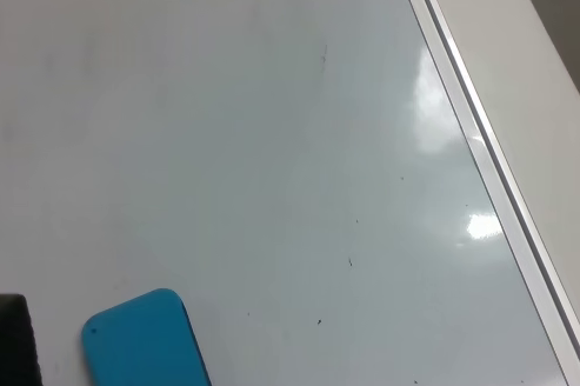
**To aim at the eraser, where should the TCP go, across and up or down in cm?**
Left 8.1 centimetres, down 14.3 centimetres.

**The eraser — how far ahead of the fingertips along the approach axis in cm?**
Approx. 18.2 centimetres.

